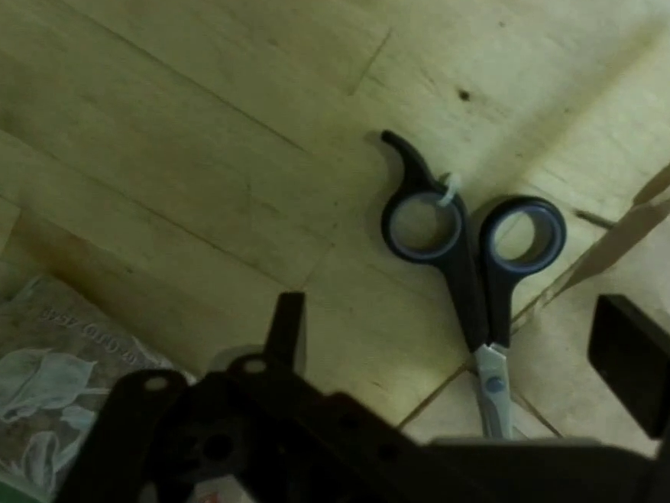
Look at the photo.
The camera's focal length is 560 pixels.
Estimate the real-world distance between the surface at [370, 83] and the scissors at [469, 305]. I need it in meters. A rough figure will do. Number only.
0.08

In three-dimensional space, how far apart are the surface at [235, 161] and the surface at [187, 6], in meters? A rough figure will do. Number only.
0.05

For the scissors at [469, 305] and the surface at [187, 6], whose distance to the camera is larger?
scissors at [469, 305]

Please identify which of the surface at [347, 386] and the surface at [235, 161] is nearest the camera.
surface at [235, 161]

Compute the norm of the vector from the surface at [609, 491] to the surface at [347, 386]. I need it in meters. A rough figure will do. Number only.
0.14

